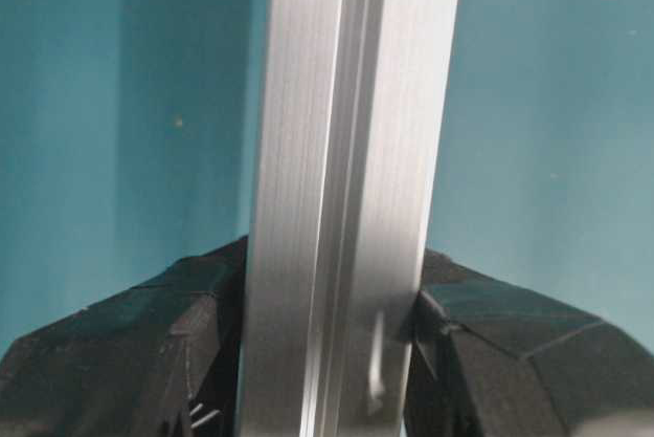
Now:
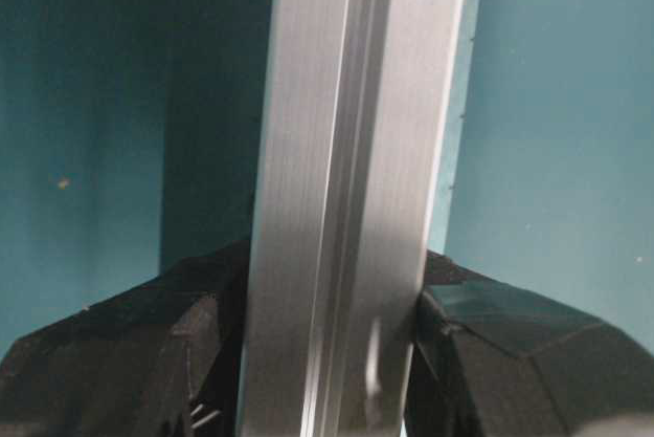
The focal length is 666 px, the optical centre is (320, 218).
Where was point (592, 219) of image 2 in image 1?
[522, 139]
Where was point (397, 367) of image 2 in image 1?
moved
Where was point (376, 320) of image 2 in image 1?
moved
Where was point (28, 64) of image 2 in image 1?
[155, 37]
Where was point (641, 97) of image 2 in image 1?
[553, 58]
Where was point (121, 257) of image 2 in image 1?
[213, 163]
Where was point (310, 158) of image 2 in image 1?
moved
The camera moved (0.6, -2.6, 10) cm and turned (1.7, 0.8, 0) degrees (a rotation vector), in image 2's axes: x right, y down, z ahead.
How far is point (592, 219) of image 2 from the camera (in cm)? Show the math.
Same point in image 1: (522, 139)
Lens distortion: small
With the camera's turn undone = (522, 139) rotated by (-1.7, -0.8, 0) degrees = (511, 159)
Parallax in x = 511 − 592 = -81 px
Pixels from centre = 511 − 320 = 191 px
Depth = (focal length × move right − pixels from centre × move ahead) ÷ parallax = (666 × 0.6 − 191 × 10) ÷ (-81) = (399.6 − 1910) ÷ (-81) = -1510.4 ÷ (-81) = 18.6 cm
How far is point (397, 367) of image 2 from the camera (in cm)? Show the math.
Same point in image 1: it moved, so can't triangulate
Estimated depth ≈ 11.4 cm
